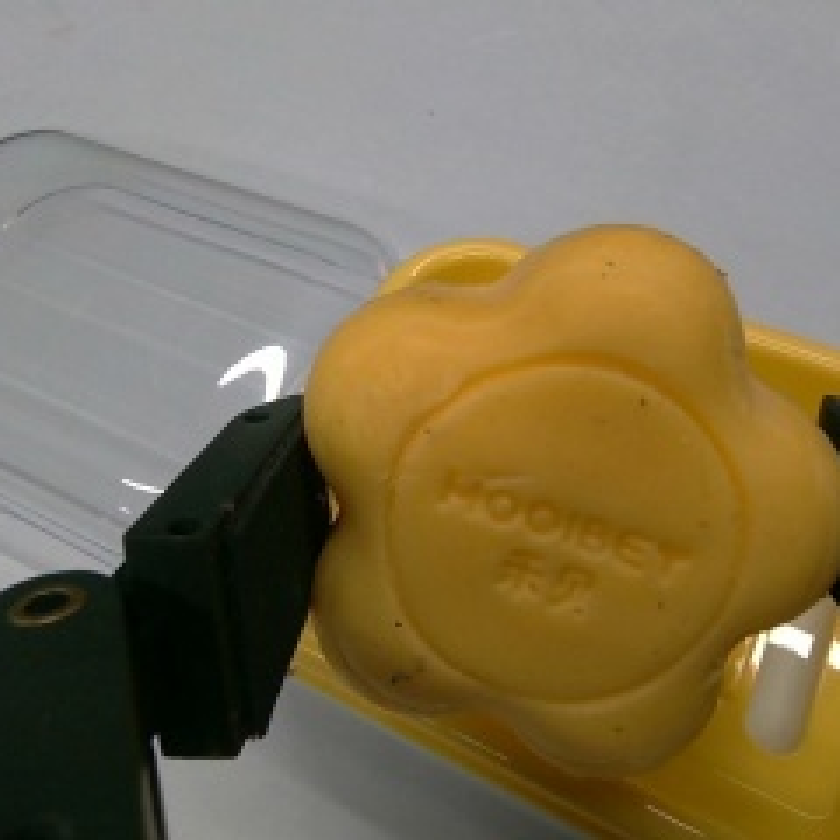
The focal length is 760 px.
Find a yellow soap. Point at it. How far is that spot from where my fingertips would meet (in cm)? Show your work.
Where the fingertips would meet: pixel (563, 463), depth ~ 11.2 cm
Yellow soap: pixel (593, 491), depth ~ 7.3 cm
Ahead = object depth - fingertip depth = 7.3 - 11.2 = -3.9 cm
Right of the fingertips ~ 0.0 cm
Down from the fingertips ~ 0.0 cm
Distance = sqrt(ahead**2 + right**2 + down**2) = sqrt((-3.9)**2 + 0.0**2 + 0.0**2) = 3.9 cm
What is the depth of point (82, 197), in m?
0.223
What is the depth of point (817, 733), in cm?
13.3
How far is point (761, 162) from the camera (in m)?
0.220
